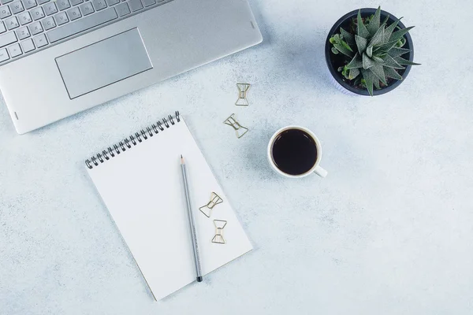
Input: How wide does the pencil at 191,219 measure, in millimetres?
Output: I'd estimate 7 mm.
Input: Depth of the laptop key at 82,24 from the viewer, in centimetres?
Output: It's roughly 88.1 cm from the lens.
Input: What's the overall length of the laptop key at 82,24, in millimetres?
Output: I'd guess 99 mm.
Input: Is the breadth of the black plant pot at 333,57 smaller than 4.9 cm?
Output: no
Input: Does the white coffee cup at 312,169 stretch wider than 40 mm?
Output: yes
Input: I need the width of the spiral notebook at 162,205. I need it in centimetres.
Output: About 15.1 cm, judging by the image.
